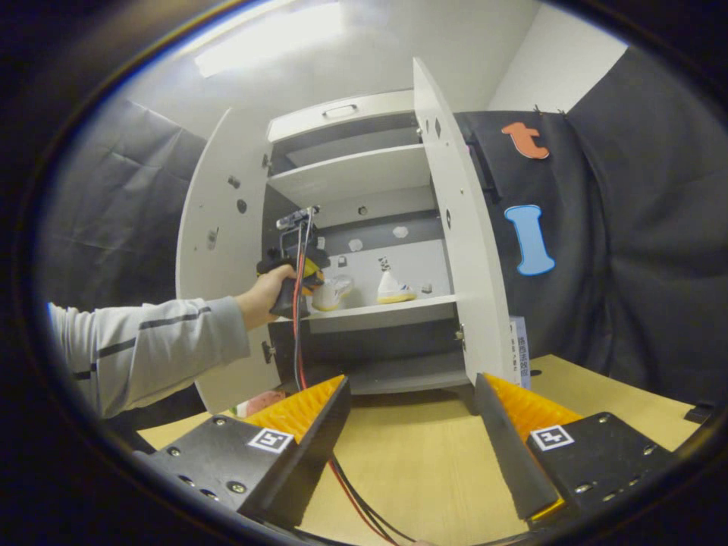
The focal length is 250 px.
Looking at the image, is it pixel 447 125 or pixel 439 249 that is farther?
pixel 439 249

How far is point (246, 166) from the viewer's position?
54.0 centimetres

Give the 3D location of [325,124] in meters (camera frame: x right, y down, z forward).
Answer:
(-0.147, -0.518, 0.620)

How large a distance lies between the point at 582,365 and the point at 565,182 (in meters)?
0.930

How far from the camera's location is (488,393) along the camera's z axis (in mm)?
107

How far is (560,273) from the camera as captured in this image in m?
0.701

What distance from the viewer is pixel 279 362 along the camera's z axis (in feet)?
1.947

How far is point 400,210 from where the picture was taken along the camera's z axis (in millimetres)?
820

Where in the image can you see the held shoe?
(331, 292)

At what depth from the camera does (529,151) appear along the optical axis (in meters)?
0.764

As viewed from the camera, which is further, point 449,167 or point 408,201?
point 408,201

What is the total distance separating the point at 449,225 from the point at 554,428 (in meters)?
0.422

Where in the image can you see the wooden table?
(418,470)

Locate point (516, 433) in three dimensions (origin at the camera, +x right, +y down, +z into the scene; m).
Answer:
(0.056, 0.074, 0.062)

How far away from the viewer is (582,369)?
1.526 ft

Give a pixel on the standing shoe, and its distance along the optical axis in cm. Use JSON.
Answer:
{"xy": [392, 288], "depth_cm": 52.1}

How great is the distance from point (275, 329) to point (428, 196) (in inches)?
27.46

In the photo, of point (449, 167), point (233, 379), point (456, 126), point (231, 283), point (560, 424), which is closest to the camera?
point (560, 424)

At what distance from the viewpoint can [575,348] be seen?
2.167ft

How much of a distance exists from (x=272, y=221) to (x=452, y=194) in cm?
55.3
